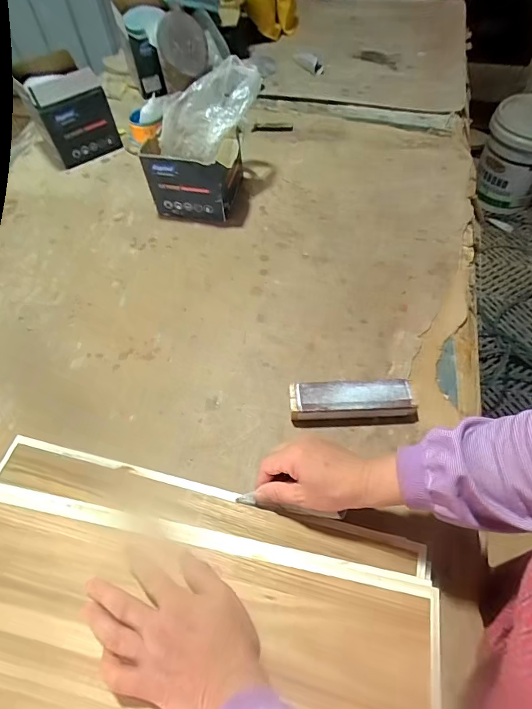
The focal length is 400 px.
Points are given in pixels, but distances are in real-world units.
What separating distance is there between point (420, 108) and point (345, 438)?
0.801 meters

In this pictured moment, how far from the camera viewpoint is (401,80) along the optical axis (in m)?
0.921

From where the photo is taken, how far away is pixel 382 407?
49.7cm

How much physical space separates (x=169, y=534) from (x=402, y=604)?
229 mm

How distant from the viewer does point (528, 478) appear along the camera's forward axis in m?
0.308

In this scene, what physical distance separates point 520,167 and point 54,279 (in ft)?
5.852

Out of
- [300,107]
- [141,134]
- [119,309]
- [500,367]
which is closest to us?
[119,309]

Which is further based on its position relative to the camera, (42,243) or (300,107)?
(300,107)

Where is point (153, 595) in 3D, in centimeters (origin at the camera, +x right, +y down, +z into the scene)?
(-9.9, 21.2, 35.6)

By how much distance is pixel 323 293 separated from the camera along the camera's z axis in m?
0.627

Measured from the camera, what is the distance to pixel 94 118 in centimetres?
74.8

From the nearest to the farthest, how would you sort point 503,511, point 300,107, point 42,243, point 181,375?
point 503,511
point 181,375
point 42,243
point 300,107

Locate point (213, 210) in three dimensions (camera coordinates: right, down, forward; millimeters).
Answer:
(-89, -244, 685)

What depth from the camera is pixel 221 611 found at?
0.340 m

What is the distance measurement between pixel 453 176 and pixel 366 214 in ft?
0.717

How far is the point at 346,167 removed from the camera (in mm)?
780

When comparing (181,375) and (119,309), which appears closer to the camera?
(181,375)

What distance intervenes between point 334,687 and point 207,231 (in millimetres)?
623

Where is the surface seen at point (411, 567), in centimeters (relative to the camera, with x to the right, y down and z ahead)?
(14.1, 20.6, 39.1)

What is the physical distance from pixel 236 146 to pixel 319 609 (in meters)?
0.633

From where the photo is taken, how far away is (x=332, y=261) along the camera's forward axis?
0.660 m

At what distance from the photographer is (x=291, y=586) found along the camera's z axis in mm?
373

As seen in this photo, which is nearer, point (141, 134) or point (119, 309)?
point (119, 309)
